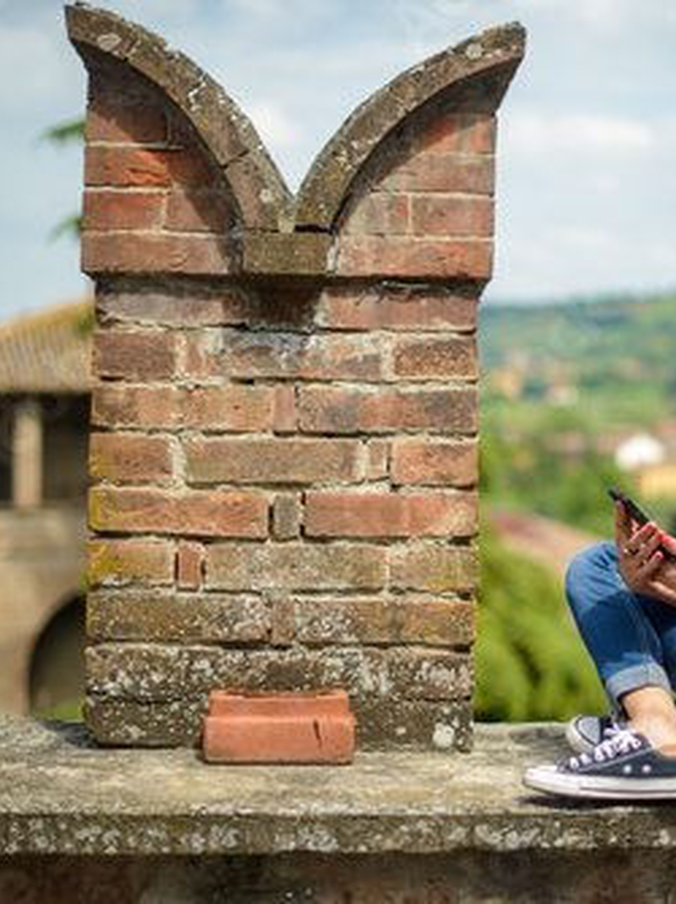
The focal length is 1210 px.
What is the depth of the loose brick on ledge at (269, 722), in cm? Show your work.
Opposite edges: (203, 727), (355, 727)
True size ≈ 30.5 cm
Size in pixels = 355 − 203 = 152 px
Distance = focal length × true size ÷ size in pixels = 1210 × 30.5 ÷ 152 = 242.8 cm
